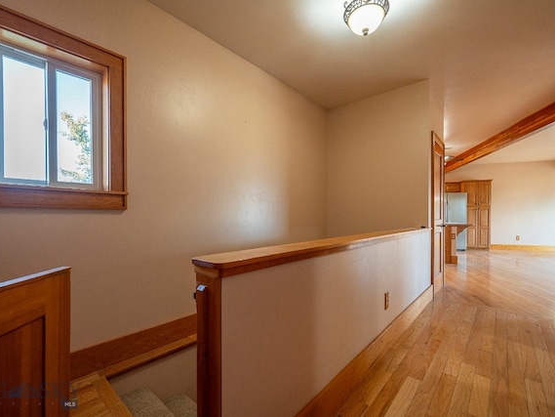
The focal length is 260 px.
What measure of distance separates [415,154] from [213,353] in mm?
3001

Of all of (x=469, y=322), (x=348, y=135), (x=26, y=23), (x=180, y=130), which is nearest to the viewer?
(x=26, y=23)

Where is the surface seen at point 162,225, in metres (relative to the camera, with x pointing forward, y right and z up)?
(1.89, -0.86, -0.12)

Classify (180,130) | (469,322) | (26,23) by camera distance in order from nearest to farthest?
(26,23)
(180,130)
(469,322)

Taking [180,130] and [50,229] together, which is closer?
[50,229]

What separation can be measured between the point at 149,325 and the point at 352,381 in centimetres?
138

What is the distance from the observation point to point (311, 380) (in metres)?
1.20

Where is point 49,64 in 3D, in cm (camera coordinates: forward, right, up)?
(148, -134, 84)

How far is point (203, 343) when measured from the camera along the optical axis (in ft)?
2.72

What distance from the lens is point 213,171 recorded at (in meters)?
2.24

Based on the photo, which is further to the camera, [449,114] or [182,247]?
[449,114]

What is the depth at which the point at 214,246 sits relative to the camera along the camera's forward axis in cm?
225

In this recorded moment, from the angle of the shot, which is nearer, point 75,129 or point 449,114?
point 75,129

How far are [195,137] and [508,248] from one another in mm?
9535

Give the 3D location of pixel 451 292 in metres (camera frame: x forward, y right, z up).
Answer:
(3.41, 2.29, -1.11)

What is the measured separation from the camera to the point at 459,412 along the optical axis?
1.33 metres

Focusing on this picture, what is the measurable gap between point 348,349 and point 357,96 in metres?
2.99

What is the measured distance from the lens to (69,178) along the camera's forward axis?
155cm

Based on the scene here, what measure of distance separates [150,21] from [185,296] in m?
2.05

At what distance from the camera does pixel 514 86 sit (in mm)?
2975

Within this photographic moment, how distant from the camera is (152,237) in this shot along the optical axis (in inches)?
71.9

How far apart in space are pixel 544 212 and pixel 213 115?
9.67 metres

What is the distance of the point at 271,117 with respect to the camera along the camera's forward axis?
9.46 ft
